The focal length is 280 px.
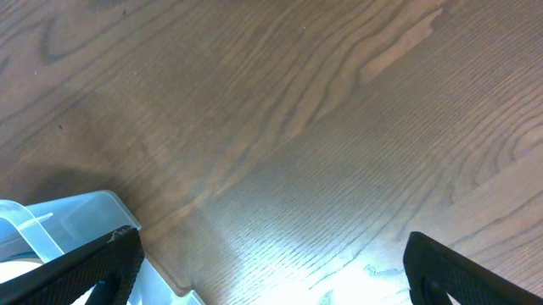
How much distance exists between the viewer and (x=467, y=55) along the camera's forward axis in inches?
12.18

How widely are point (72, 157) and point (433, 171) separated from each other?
437mm

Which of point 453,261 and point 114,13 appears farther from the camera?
point 114,13

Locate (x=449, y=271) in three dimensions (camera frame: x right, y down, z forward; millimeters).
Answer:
(46, 31, 70)

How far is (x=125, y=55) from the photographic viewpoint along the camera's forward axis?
324mm

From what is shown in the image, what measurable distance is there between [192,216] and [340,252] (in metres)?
0.187

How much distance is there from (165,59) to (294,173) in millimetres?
204

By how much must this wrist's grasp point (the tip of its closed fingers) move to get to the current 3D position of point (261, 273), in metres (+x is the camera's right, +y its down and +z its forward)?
(-0.009, 0.117, 0.247)

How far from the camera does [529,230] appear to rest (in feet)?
1.062

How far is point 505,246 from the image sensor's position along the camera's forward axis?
1.071ft

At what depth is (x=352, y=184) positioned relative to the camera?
0.327m

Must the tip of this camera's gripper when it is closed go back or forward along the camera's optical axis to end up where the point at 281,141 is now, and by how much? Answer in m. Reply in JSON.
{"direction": "forward", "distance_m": 0.231}

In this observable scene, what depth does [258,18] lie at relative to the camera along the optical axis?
314mm

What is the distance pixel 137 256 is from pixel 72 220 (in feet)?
0.658

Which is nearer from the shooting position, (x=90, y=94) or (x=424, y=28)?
(x=424, y=28)

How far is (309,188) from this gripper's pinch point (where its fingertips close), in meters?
0.240

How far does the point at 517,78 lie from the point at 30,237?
0.494 meters

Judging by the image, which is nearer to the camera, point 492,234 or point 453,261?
point 453,261

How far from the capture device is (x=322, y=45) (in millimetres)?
314

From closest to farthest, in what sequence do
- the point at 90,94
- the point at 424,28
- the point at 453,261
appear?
the point at 453,261 < the point at 424,28 < the point at 90,94

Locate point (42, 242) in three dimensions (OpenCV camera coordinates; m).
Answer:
(-0.172, 0.070, 0.208)

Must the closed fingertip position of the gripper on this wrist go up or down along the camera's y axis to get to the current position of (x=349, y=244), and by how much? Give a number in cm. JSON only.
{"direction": "down", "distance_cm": 7.9}

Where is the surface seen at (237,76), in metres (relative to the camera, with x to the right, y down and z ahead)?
(-0.037, -0.087, 0.321)

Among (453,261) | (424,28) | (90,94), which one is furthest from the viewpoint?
(90,94)

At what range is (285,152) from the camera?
0.327 m

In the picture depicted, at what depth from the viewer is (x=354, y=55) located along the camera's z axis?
0.314m

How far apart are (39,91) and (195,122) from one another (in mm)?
196
